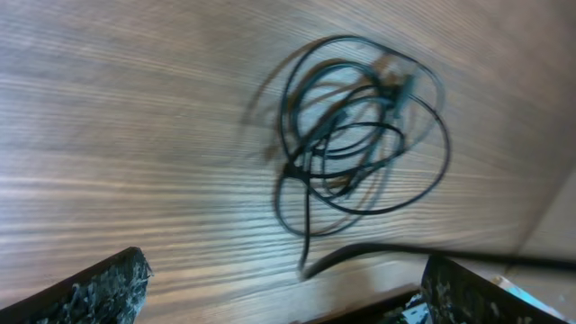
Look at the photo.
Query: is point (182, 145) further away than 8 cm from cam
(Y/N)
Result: Y
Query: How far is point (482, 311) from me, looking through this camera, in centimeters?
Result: 6.8
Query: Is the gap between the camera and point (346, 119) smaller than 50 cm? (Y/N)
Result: Y
